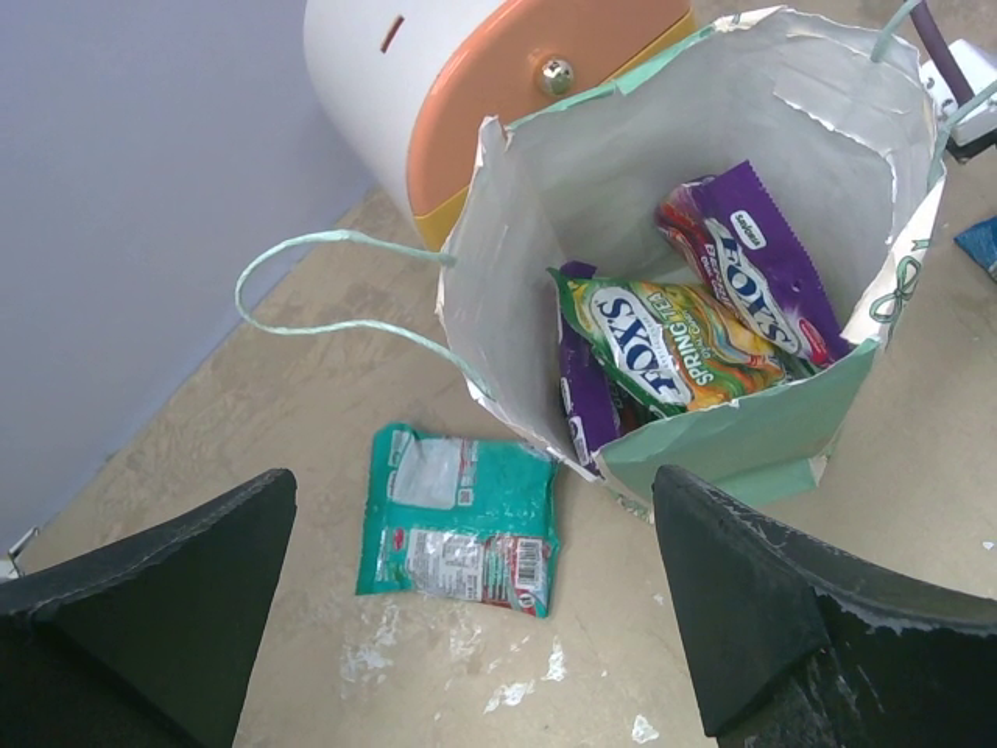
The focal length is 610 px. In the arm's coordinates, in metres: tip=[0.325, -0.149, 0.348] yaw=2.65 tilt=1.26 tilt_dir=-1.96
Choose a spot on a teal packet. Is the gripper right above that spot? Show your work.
Teal packet: pixel (458, 521)
Going straight down, the gripper lands at: (628, 590)
Gap right in the picture ~ -0.115 m
Gap up in the picture ~ 0.048 m
Picture right, in the arm's axes = (cos(yaw), sin(yaw)) = (cos(2.65), sin(2.65)) = (-0.882, 0.472)
Picture up, in the arm's axes = (-sin(yaw), cos(yaw)) = (-0.472, -0.882)
Move = gap right * picture right + gap up * picture up = -0.115 * (-0.882, 0.472) + 0.048 * (-0.472, -0.882) = (0.079, -0.097) m
Target = tip + move = (0.325, -0.149) + (0.079, -0.097) = (0.404, -0.246) m
Distance to move = sqrt(0.079**2 + (-0.097)**2) = 0.125 m
Lined up (within 0.02 m)? 0.125 >= 0.02, so no
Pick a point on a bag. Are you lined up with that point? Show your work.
Bag: pixel (812, 97)
Going straight down, the gripper lands at: (628, 590)
Gap right in the picture ~ 0.128 m
Gap up in the picture ~ 0.198 m
Picture right, in the arm's axes = (cos(yaw), sin(yaw)) = (cos(2.65), sin(2.65)) = (-0.882, 0.472)
Picture up, in the arm's axes = (-sin(yaw), cos(yaw)) = (-0.472, -0.882)
Move = gap right * picture right + gap up * picture up = 0.128 * (-0.882, 0.472) + 0.198 * (-0.472, -0.882) = (-0.206, -0.114) m
Target = tip + move = (0.325, -0.149) + (-0.206, -0.114) = (0.119, -0.263) m
Distance to move = sqrt((-0.206)**2 + (-0.114)**2) = 0.235 m
Lined up (within 0.02 m)? 0.235 >= 0.02, so no
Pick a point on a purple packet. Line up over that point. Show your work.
Purple packet: pixel (722, 222)
Going straight down, the gripper lands at: (628, 590)
Gap right in the picture ~ 0.083 m
Gap up in the picture ~ 0.163 m
Picture right, in the arm's axes = (cos(yaw), sin(yaw)) = (cos(2.65), sin(2.65)) = (-0.882, 0.472)
Picture up, in the arm's axes = (-sin(yaw), cos(yaw)) = (-0.472, -0.882)
Move = gap right * picture right + gap up * picture up = 0.083 * (-0.882, 0.472) + 0.163 * (-0.472, -0.882) = (-0.150, -0.105) m
Target = tip + move = (0.325, -0.149) + (-0.150, -0.105) = (0.175, -0.254) m
Distance to move = sqrt((-0.150)**2 + (-0.105)**2) = 0.183 m
Lined up to begin with (within 0.02 m)? 0.183 >= 0.02, so no
